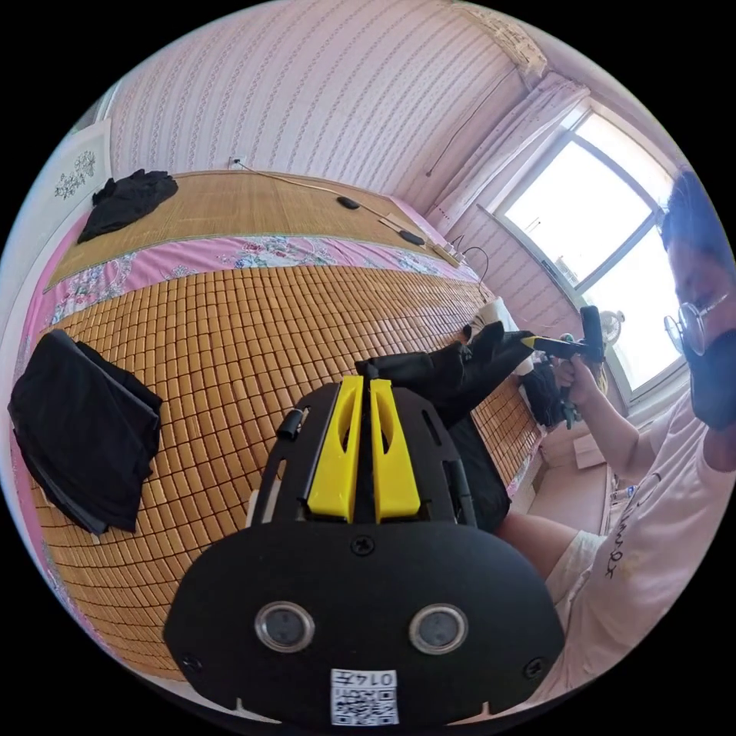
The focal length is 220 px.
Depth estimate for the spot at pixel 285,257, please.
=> 65.0 centimetres
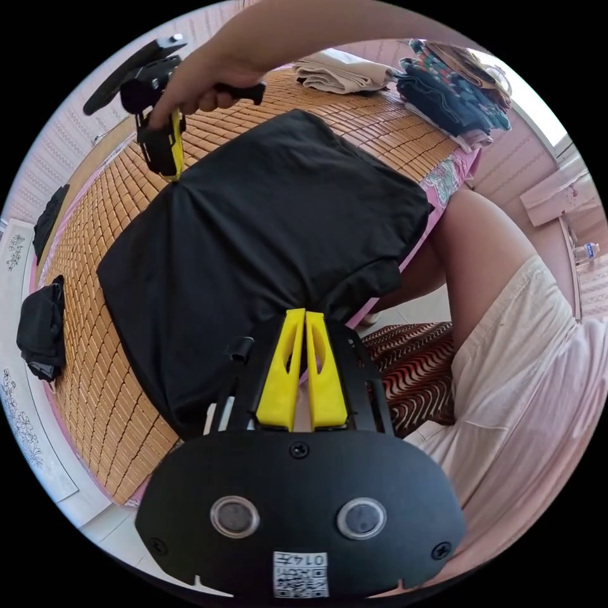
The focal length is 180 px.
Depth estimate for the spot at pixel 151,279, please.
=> 20.8 centimetres
